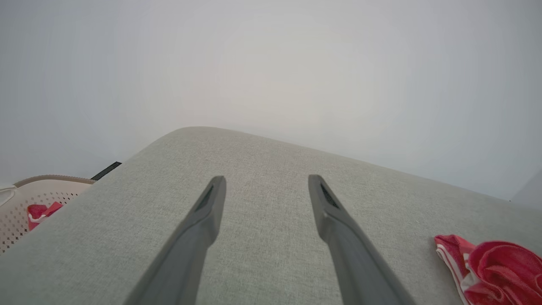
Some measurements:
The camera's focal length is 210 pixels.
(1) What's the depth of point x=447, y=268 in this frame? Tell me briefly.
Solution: 229 mm, roughly.
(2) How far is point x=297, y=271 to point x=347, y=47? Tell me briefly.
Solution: Best guess: 481 mm.
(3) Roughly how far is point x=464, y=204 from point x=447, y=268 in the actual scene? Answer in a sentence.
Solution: I get 173 mm.
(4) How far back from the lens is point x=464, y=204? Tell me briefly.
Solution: 339 mm.
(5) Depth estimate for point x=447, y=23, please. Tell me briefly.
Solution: Close to 427 mm.
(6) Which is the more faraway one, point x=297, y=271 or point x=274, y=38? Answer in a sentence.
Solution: Point x=274, y=38 is the more distant one.
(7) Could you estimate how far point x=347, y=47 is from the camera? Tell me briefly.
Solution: Roughly 486 mm.
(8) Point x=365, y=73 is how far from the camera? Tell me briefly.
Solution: 507 mm.
